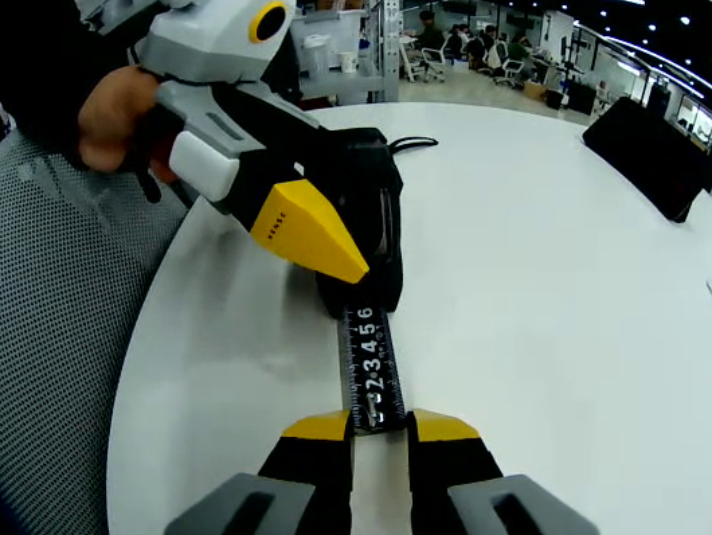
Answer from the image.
Q: Camera distance of the numbered blade at (368, 360)?
a: 85 millimetres b: 126 millimetres
A: b
Q: How wide must the gripper open to fit around the numbered blade at (368, 360)?
a: 11 millimetres b: 52 millimetres c: 5 millimetres d: 24 millimetres
A: d
